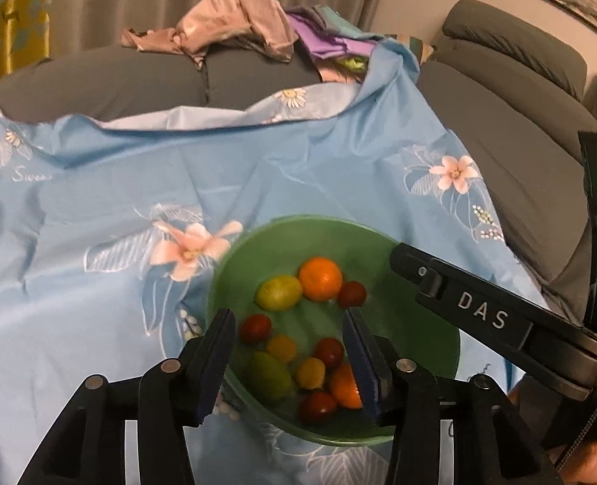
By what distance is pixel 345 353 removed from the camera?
0.229 metres

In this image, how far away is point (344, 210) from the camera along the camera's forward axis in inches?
16.12

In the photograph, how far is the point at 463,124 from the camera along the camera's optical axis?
1.828ft

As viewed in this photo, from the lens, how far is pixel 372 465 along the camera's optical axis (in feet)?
0.541

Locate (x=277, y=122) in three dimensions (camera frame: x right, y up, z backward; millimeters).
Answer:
(-42, 244, -515)

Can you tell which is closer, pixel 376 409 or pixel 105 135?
pixel 376 409

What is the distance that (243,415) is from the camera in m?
0.180

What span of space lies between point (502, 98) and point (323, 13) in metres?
0.560

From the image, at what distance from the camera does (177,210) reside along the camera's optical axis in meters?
0.315

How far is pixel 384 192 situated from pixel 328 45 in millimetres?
355

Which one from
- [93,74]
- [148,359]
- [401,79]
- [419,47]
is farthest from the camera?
[419,47]

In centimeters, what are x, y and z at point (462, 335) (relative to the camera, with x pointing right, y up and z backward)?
(21.1, -11.9, -28.9)

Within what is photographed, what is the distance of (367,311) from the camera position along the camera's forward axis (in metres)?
0.280

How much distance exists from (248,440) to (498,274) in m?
0.447

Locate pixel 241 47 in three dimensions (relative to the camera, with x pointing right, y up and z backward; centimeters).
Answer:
(-11.9, 41.9, -46.6)

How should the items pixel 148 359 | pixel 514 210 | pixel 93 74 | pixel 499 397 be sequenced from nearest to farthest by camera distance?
pixel 499 397 < pixel 148 359 < pixel 93 74 < pixel 514 210

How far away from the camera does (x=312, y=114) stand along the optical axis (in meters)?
0.515

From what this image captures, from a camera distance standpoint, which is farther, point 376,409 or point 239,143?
point 239,143

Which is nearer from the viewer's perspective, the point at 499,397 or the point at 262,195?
the point at 499,397

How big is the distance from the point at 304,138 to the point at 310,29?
30.9 cm

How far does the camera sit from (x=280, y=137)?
0.501m

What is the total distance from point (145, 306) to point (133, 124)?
0.344 m

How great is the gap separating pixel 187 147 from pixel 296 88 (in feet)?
0.909
